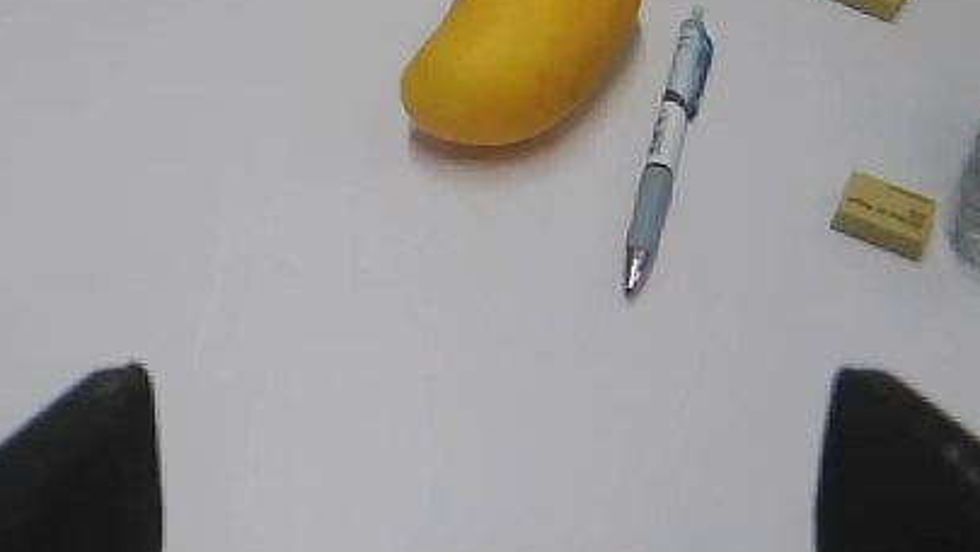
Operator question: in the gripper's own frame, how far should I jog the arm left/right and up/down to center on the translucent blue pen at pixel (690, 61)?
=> It's 89 mm right and 70 mm down in the gripper's frame.
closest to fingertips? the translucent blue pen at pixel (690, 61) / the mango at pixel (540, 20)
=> Should be the mango.
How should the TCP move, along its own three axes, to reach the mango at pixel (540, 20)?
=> The fingertips will meet the mango at pixel (540, 20) after a gripper-frame move of 26 mm right, 42 mm down and 324 mm forward.
